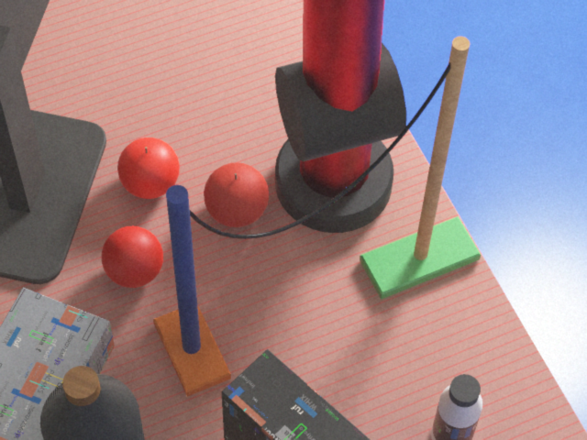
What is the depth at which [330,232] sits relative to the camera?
1.65 m

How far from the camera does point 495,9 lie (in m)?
2.89

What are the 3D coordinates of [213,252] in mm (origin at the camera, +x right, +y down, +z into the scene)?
(-90, 37, 1641)

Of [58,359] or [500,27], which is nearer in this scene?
[58,359]

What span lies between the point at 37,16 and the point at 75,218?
9.04 inches

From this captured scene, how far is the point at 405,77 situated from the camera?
2797 mm

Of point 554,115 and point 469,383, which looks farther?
point 554,115

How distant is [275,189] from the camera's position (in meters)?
1.68

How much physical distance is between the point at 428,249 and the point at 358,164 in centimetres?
12.4

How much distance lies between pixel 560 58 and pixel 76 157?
4.576 feet

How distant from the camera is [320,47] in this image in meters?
1.43

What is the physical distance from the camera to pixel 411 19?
286.9 cm

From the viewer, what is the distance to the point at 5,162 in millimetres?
1566

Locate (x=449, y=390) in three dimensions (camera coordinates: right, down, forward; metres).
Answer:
(0.154, 0.168, 1.432)

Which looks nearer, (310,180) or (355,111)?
(355,111)

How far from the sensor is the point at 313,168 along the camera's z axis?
1.61 m

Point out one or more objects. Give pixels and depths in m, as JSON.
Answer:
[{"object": "bottle", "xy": [458, 410], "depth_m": 1.440}]

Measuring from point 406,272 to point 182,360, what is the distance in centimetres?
26.7
